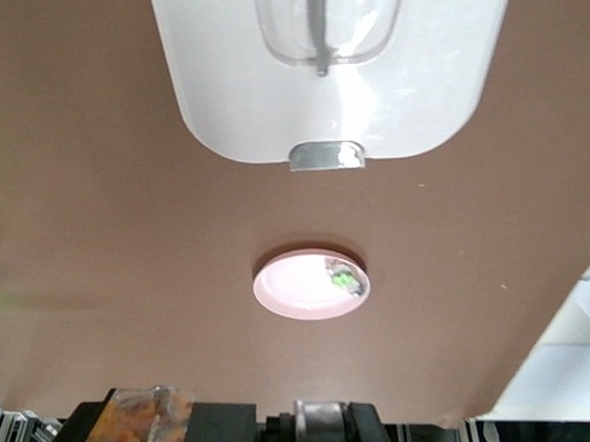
nearest pick (point (289, 26), point (117, 297)):
point (289, 26)
point (449, 384) distance from lens:
1217 millimetres
point (225, 257) observed depth:
854 millimetres
point (312, 179) distance from lens:
722 millimetres
Euclidean distance point (117, 297) to point (403, 378):
631 millimetres
Distance (point (312, 179), point (565, 152)):
310 millimetres
greater camera distance (point (565, 152), point (403, 378)):
point (403, 378)
